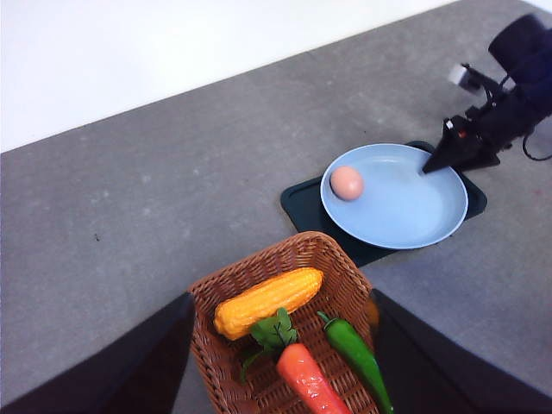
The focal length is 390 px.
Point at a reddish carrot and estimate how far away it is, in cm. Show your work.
Pixel: (306, 384)
Edges: (298, 395), (324, 376)
Apparent size = √((324 − 298)² + (395 − 376)²) = 32 px
Real size ≈ 3.1 cm
Distance from the camera = focal length × real size ÷ apparent size = 390 × 3.1 ÷ 32 = 37.8 cm
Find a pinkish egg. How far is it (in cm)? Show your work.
Pixel: (347, 183)
Edges: (336, 166), (356, 199)
Apparent size = √((356 − 336)² + (199 − 166)²) = 39 px
Real size ≈ 5.8 cm
Distance from the camera = focal length × real size ÷ apparent size = 390 × 5.8 ÷ 39 = 58.0 cm
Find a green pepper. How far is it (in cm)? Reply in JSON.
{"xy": [358, 358], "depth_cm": 40.6}
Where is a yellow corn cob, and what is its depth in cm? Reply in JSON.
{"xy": [268, 301], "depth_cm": 43.5}
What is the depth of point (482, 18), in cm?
93.6
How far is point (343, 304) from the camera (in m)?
0.462
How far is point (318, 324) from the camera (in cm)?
46.4
